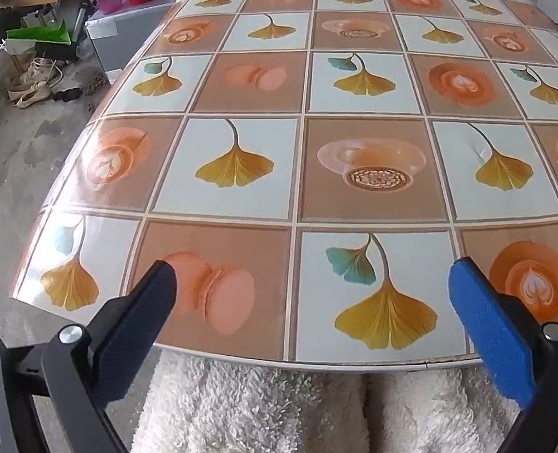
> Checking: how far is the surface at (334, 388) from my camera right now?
approximately 8.3 inches
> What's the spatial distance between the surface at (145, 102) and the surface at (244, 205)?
approximately 6.4 inches
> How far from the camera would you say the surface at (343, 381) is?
approximately 8.7 inches
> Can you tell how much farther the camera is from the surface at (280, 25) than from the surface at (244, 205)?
approximately 5.0 inches
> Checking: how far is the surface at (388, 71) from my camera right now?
approximately 11.3 inches
